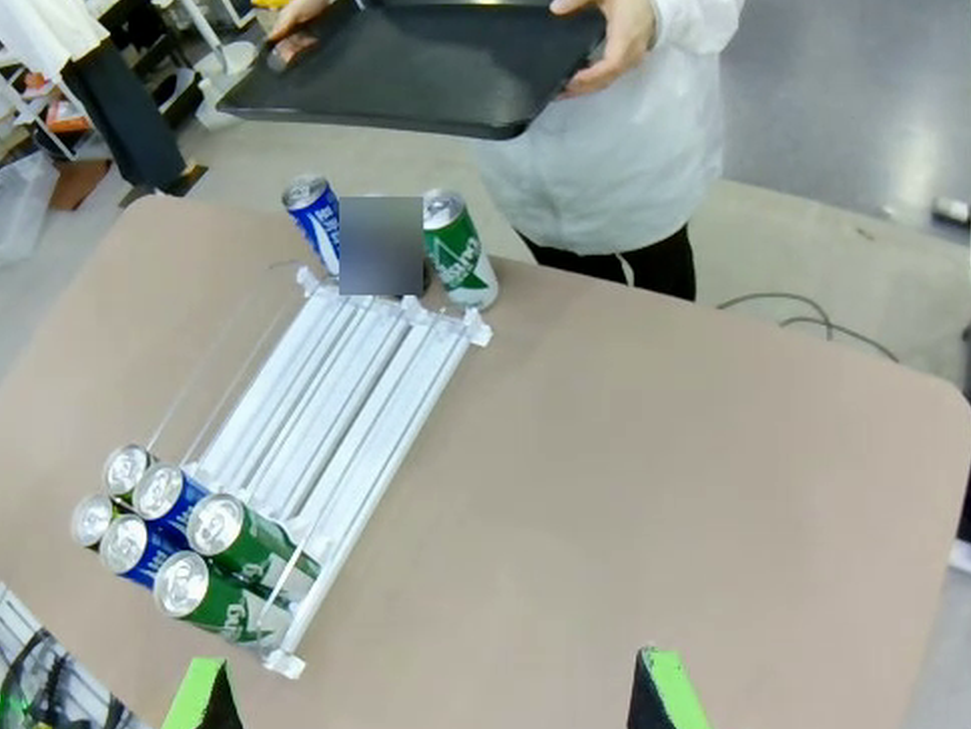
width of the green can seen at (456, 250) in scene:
5 cm
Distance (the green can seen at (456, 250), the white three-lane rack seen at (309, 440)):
23 cm
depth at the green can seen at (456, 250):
65 cm
